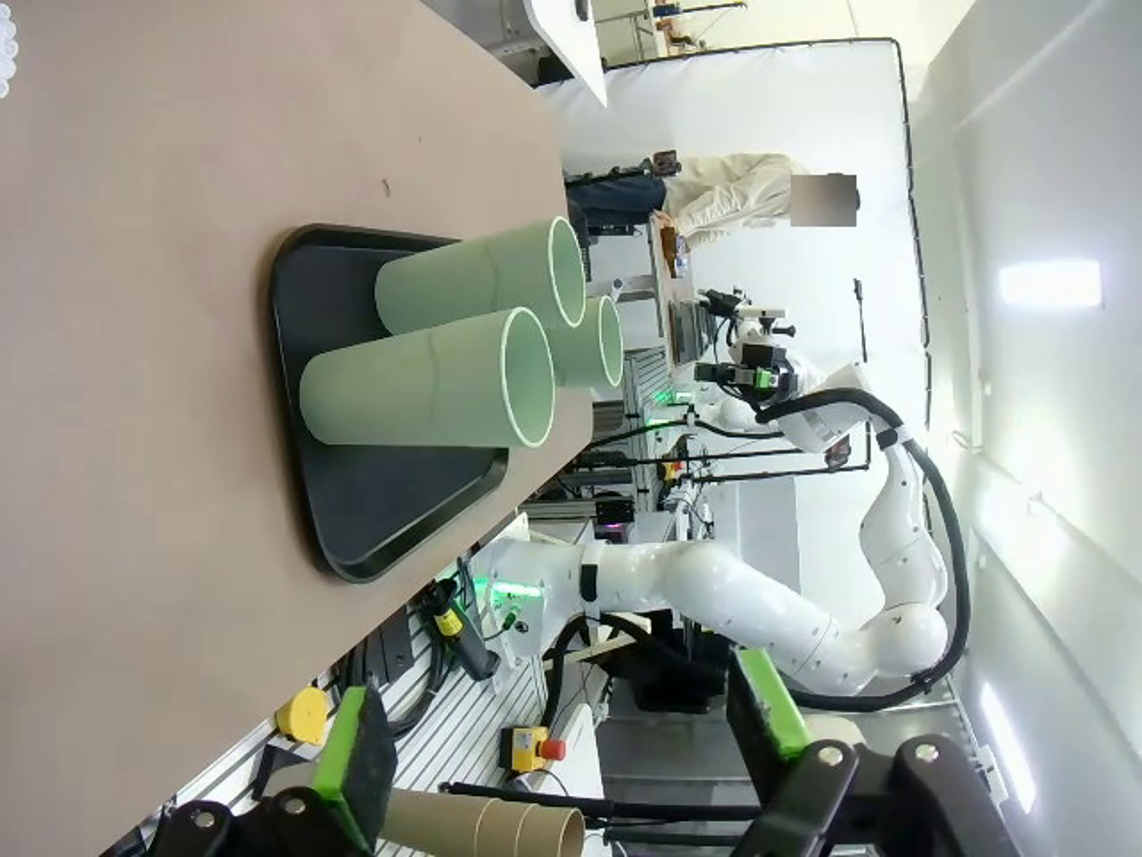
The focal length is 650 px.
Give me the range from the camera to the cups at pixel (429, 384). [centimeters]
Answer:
36.9
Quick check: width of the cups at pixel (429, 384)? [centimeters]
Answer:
7.2
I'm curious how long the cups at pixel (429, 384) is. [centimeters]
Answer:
16.9
